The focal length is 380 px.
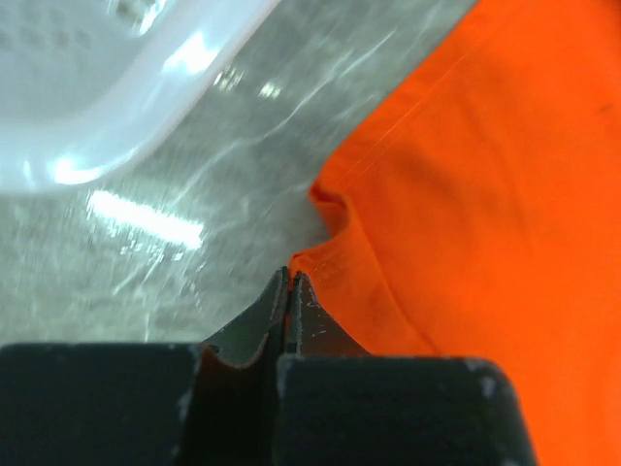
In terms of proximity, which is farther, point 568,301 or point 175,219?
point 568,301

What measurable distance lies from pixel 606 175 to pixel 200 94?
22.6 cm

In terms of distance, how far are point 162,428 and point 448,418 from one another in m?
0.023

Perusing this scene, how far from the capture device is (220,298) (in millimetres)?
201

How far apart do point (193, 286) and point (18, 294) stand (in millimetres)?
85

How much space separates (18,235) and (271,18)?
0.154 metres

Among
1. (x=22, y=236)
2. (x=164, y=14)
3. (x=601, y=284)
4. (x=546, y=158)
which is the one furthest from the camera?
(x=601, y=284)

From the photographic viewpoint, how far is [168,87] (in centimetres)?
16.8

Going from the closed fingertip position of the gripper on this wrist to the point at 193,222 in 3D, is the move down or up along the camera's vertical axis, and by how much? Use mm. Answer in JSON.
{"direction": "up", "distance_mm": 24}

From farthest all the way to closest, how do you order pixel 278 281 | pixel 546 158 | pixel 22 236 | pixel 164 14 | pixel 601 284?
pixel 601 284 → pixel 546 158 → pixel 22 236 → pixel 164 14 → pixel 278 281

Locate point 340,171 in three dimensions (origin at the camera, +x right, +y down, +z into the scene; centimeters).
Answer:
(1.5, -3.2, 19.0)

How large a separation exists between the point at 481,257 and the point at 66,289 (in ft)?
0.737

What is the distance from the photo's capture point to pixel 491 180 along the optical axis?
0.206 meters

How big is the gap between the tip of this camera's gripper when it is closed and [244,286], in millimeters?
59

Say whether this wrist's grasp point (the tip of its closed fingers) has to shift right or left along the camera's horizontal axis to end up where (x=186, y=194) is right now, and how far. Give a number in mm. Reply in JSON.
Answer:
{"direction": "left", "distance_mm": 53}

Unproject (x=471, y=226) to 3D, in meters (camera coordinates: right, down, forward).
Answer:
(0.091, -0.005, 0.213)

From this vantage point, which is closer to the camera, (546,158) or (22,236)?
(22,236)

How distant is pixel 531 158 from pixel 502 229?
0.042 m

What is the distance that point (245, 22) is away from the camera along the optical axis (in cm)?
16.5

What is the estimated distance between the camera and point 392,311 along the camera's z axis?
21.9cm

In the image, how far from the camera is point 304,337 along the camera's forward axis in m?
0.084

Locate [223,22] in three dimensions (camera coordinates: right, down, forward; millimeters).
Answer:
(-37, -92, 163)

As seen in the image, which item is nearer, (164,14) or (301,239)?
(164,14)

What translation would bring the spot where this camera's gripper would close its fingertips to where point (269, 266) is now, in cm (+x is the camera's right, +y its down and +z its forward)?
(-1.5, -0.1, 5.0)

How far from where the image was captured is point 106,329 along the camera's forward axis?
0.647 ft

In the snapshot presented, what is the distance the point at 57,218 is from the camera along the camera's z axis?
0.178 metres

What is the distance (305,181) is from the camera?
18.9 centimetres
